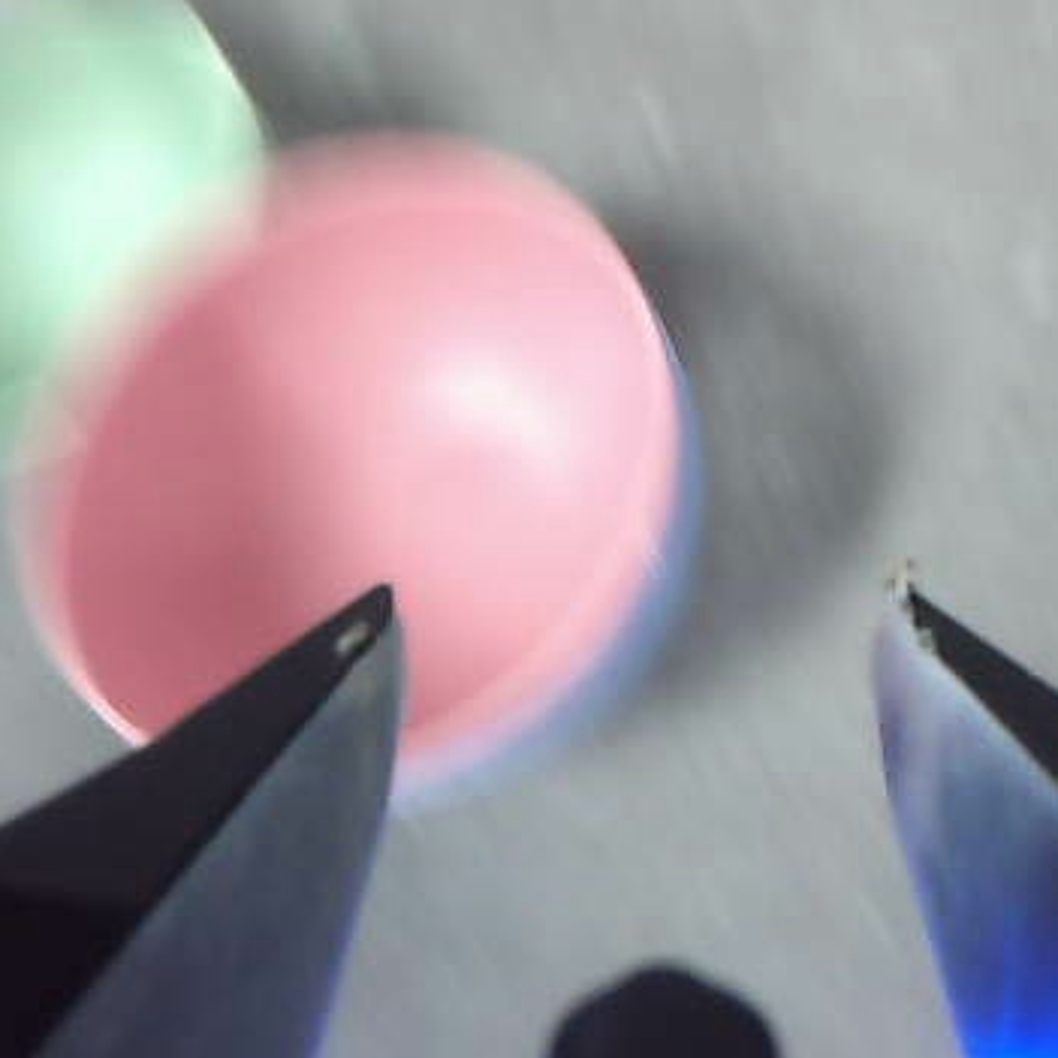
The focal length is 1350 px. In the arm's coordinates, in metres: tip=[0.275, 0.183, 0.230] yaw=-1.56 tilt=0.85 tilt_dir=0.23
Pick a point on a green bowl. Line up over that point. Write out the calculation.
Green bowl: pixel (1, 212)
Where the gripper would land: (847, 856)
Gap right in the image: about -0.264 m
Gap up in the image: about 0.204 m
Image right, in the arm's axes = (cos(yaw), sin(yaw)) = (cos(-1.56), sin(-1.56)) = (0.011, -1.000)
Image up, in the arm's axes = (-sin(yaw), cos(yaw)) = (1.000, 0.011)
Move = gap right * image right + gap up * image up = -0.264 * (0.011, -1.000) + 0.204 * (1.000, 0.011) = (0.201, 0.266) m
Target = tip + move = (0.275, 0.183) + (0.201, 0.266) = (0.476, 0.449) m
Length of the move = sqrt(0.201^2 + 0.266^2) = 0.333 m
Lined up to begin with (within 0.02 m)? 0.333 >= 0.02, so no
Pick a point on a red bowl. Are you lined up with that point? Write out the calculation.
Red bowl: pixel (378, 441)
Where the gripper would land: (847, 856)
Gap right in the image: about -0.125 m
Gap up in the image: about 0.112 m
Image right, in the arm's axes = (cos(yaw), sin(yaw)) = (cos(-1.56), sin(-1.56)) = (0.011, -1.000)
Image up, in the arm's axes = (-sin(yaw), cos(yaw)) = (1.000, 0.011)
Move = gap right * image right + gap up * image up = -0.125 * (0.011, -1.000) + 0.112 * (1.000, 0.011) = (0.111, 0.126) m
Target = tip + move = (0.275, 0.183) + (0.111, 0.126) = (0.386, 0.309) m
Length of the move = sqrt(0.111^2 + 0.126^2) = 0.168 m
Lined up (within 0.02 m)? 0.168 >= 0.02, so no
